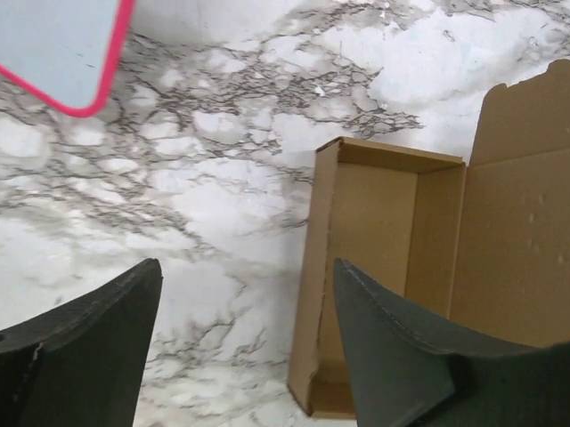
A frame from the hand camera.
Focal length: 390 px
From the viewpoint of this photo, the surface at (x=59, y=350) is 3 in away.
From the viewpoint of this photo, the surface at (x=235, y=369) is 11 in away.
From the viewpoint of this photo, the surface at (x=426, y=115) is 13 in away.
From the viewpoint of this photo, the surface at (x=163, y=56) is 11 in away.
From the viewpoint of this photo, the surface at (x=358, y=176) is 12 in away.
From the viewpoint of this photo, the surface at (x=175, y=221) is 11 in away.
